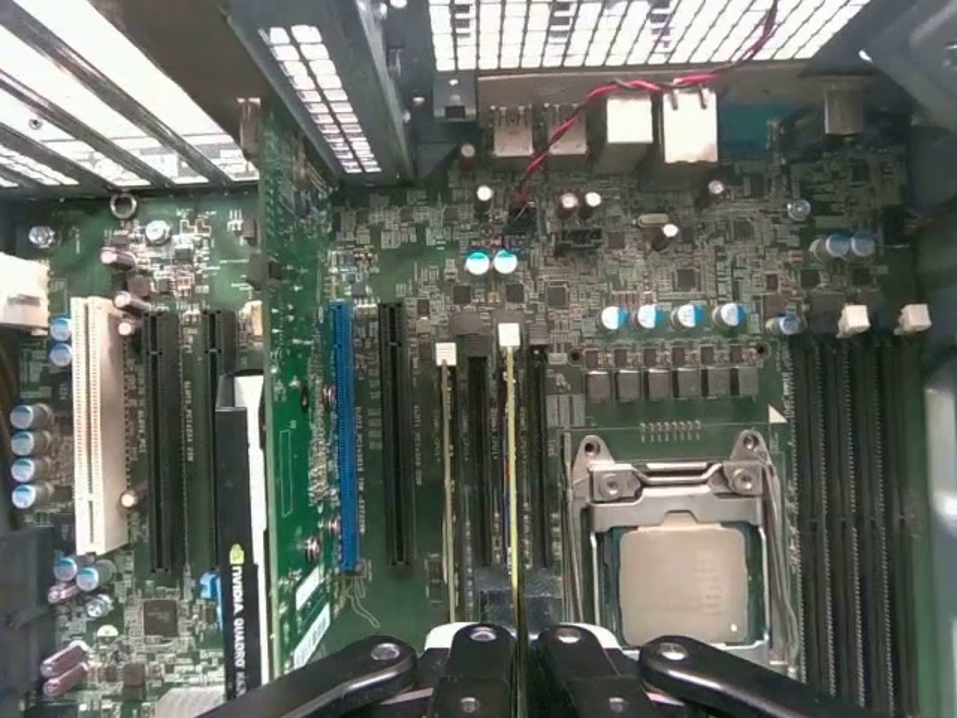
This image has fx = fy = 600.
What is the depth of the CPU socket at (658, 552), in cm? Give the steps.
True span: about 7.3 cm
Opposite edges: (573, 555), (783, 550)
Apparent span = sqrt((783 - 573)^2 + (555 - 550)^2) = 210 px
Depth = focal length * true span / apparent span = 600 * 7.3 / 210 = 20.9 cm
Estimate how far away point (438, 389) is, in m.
0.208
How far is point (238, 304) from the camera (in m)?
0.211
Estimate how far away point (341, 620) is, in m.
0.208
